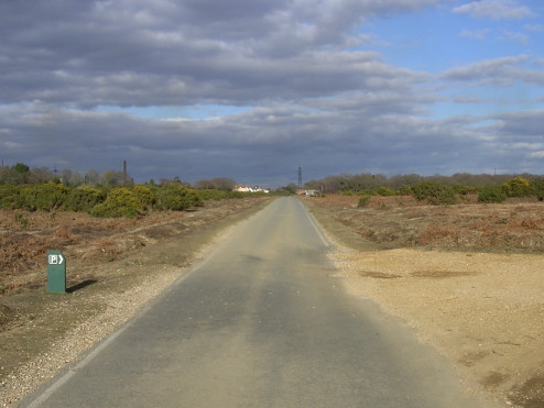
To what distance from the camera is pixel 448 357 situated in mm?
7736

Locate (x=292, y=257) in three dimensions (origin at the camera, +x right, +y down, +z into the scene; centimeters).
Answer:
(65, 172, 2004)

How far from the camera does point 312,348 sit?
8.16 metres

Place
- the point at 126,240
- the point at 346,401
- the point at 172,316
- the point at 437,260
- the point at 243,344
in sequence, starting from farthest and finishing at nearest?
1. the point at 126,240
2. the point at 437,260
3. the point at 172,316
4. the point at 243,344
5. the point at 346,401

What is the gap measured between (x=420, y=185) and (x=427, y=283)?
1897 inches

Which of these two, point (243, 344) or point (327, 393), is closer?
point (327, 393)

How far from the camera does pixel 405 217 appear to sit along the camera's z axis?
3937cm

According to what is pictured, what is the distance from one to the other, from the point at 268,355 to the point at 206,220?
3502cm

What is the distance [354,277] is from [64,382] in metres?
9.94

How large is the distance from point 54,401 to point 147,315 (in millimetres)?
4427

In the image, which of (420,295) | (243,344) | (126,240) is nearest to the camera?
(243,344)

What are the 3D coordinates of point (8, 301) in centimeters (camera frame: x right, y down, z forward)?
(-484, 180, 1143)

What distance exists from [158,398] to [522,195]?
211ft

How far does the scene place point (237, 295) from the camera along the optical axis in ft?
41.2

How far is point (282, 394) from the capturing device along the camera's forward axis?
6.18 metres

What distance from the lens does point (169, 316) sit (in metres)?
10.2

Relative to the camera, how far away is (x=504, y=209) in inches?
1584

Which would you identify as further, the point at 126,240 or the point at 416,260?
the point at 126,240

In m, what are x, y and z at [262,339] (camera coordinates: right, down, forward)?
(-0.13, 1.87, 8.67)

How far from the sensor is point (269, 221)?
42.6 metres

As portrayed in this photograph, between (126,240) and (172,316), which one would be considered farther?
(126,240)

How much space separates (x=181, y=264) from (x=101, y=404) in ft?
40.7

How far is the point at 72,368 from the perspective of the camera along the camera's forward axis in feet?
23.1
